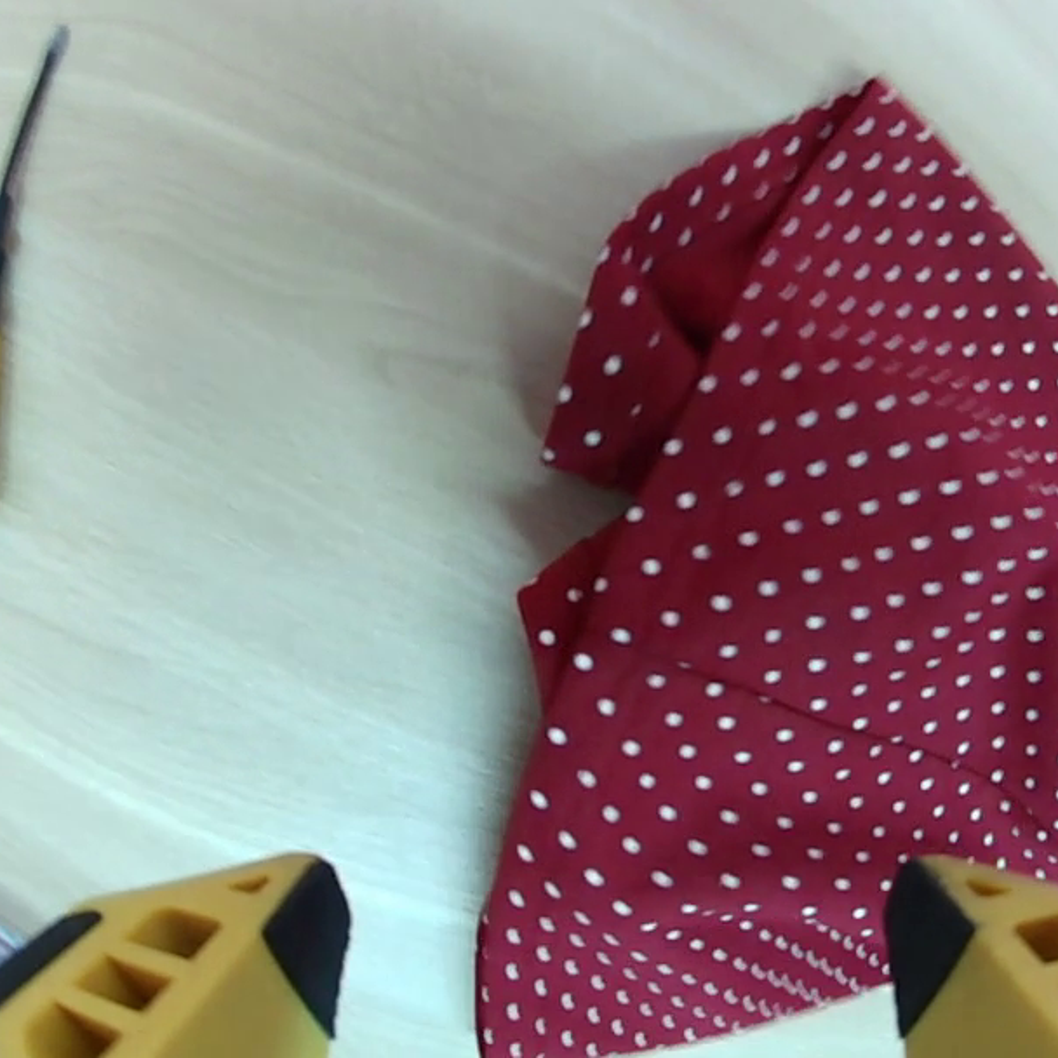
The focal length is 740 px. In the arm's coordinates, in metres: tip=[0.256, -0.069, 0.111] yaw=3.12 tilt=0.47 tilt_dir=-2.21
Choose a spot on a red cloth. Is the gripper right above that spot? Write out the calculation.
Red cloth: at (921, 597)
Where the gripper would land: (499, 687)
Error right in the image ≈ 0.125 m
Error up in the image ≈ 0.022 m
Image right, in the arm's axes = (cos(yaw), sin(yaw)) = (cos(3.12), sin(3.12)) = (-1.000, 0.022)
Image up, in the arm's axes = (-sin(yaw), cos(yaw)) = (-0.022, -1.000)
Move = error right × image right + error up × image up = 0.125 × (-1.000, 0.022) + 0.022 × (-0.022, -1.000) = (-0.125, -0.019) m
New position = tip + move = (0.256, -0.069) + (-0.125, -0.019) = (0.131, -0.088) m
Distance to move = √((-0.125)² + (-0.019)²) = 0.126 m
Lined up (within 0.02 m)? 0.126 ≥ 0.02, so no
